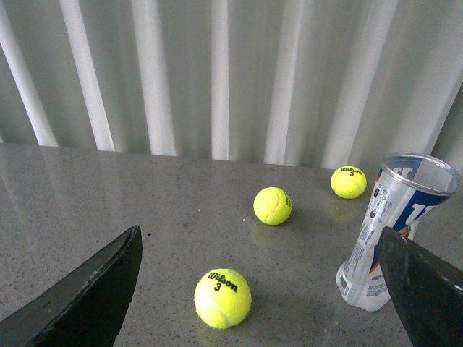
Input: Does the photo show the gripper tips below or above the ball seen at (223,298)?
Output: above
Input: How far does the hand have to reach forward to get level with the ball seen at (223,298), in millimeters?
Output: 136 mm
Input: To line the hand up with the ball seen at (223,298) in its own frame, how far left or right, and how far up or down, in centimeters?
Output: left 1.8 cm; down 21.1 cm
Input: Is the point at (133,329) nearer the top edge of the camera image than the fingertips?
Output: no
